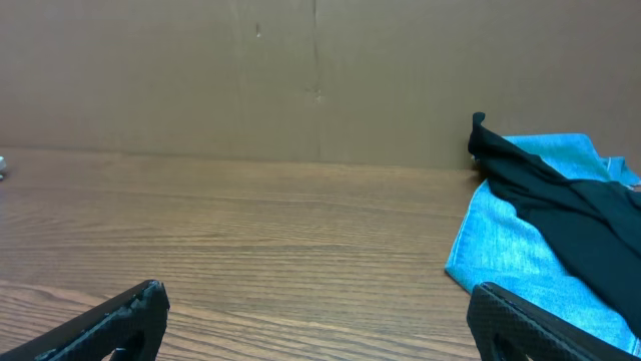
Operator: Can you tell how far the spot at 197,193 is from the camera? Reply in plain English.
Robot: The camera is separated from the spot at 197,193 by 54.5 centimetres.
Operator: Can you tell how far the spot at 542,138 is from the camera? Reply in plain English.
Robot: The camera is separated from the spot at 542,138 by 51.5 centimetres.
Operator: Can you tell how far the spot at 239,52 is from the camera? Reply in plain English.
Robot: The camera is separated from the spot at 239,52 by 57.6 centimetres.
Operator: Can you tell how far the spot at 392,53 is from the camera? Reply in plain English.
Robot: The camera is separated from the spot at 392,53 by 53.4 centimetres.
